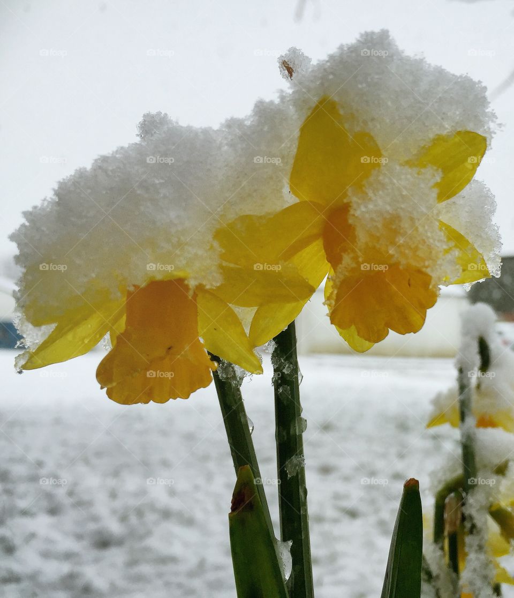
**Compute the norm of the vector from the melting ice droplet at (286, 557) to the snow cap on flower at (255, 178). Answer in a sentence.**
The melting ice droplet at (286, 557) and the snow cap on flower at (255, 178) are 119 mm apart.

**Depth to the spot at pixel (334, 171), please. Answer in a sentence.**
The distance from the camera to the spot at pixel (334, 171) comes out to 185 mm.

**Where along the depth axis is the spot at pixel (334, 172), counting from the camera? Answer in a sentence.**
Measured from the camera, the spot at pixel (334, 172) is 185 mm away.

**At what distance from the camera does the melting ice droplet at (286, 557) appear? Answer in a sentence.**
The melting ice droplet at (286, 557) appears at a camera distance of 205 mm.

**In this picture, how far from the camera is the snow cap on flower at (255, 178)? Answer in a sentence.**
Measured from the camera, the snow cap on flower at (255, 178) is 183 mm away.

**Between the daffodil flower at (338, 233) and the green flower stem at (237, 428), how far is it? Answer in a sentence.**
As the crow flies, the green flower stem at (237, 428) to the daffodil flower at (338, 233) is 67 mm.

